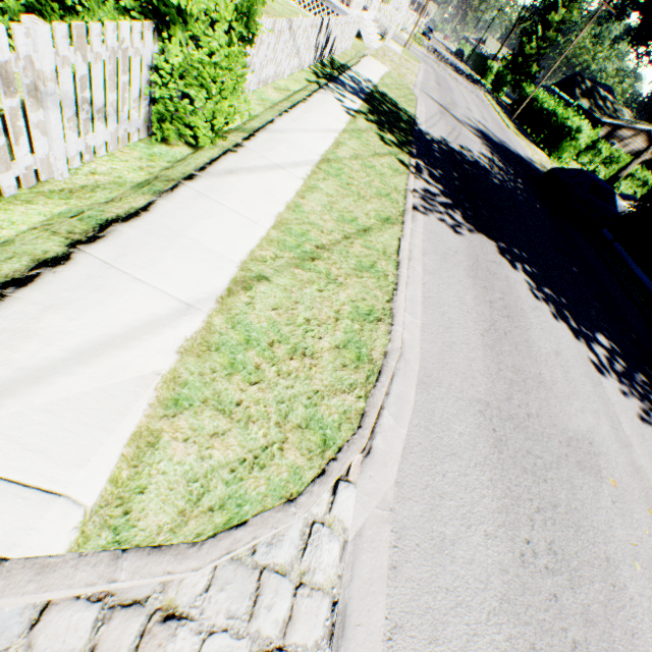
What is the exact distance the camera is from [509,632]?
259 cm

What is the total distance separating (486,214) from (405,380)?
770 centimetres

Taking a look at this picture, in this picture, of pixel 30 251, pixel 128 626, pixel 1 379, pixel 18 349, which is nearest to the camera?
pixel 128 626

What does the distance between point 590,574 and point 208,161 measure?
6557 mm

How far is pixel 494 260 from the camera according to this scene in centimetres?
745

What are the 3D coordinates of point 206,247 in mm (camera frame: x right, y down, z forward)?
(-1299, -857, 3537)

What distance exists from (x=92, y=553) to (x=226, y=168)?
451 cm

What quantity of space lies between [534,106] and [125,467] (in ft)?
153

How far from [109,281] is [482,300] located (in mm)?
5684

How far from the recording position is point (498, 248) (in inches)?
318

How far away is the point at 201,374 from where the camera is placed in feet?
8.68

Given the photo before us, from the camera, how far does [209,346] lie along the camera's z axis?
9.28 ft

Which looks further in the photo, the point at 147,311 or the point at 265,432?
the point at 147,311

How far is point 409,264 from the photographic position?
5570 millimetres

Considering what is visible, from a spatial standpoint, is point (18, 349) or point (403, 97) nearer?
point (18, 349)

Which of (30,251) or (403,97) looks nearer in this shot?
(30,251)

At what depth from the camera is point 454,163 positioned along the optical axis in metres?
11.4

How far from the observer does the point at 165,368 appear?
8.36ft

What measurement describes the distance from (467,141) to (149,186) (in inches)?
628

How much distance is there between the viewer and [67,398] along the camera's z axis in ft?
7.06

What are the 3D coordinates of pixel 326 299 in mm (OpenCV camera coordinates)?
(6, -322, 3893)

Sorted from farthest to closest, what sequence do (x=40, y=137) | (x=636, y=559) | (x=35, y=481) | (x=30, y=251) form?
(x=636, y=559) > (x=40, y=137) > (x=30, y=251) > (x=35, y=481)

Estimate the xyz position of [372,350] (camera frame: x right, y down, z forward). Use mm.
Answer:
(527, 284, 3703)
